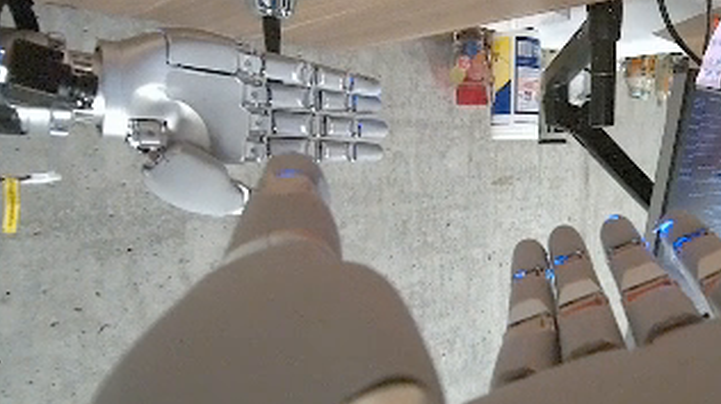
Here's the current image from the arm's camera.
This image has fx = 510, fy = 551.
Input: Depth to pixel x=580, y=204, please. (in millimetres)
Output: 1595 millimetres.
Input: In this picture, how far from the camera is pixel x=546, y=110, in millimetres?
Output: I'd say 901 millimetres.
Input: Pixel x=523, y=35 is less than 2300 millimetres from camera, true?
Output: yes
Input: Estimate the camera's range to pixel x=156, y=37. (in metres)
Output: The depth is 0.411 metres.
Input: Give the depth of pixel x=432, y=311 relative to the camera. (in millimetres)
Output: Looks like 1230 millimetres.
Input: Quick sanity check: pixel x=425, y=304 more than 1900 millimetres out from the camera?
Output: no
